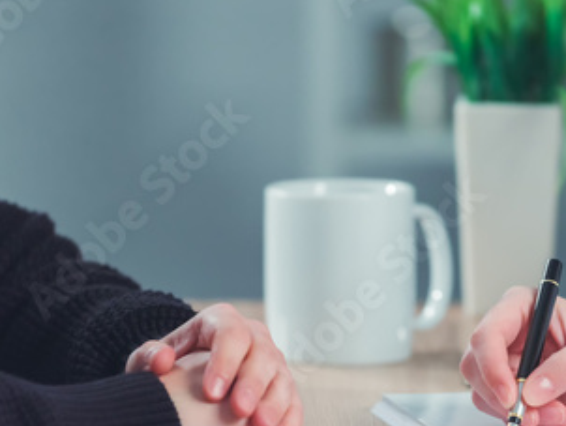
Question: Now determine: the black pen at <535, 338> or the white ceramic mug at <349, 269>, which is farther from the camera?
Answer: white ceramic mug

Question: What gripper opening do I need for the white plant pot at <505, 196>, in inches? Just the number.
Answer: 2.8

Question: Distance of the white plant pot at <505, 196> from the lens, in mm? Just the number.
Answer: 1308

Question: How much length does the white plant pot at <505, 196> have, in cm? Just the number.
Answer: 14.4

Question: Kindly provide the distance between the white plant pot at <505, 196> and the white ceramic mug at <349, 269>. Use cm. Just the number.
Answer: 22.5

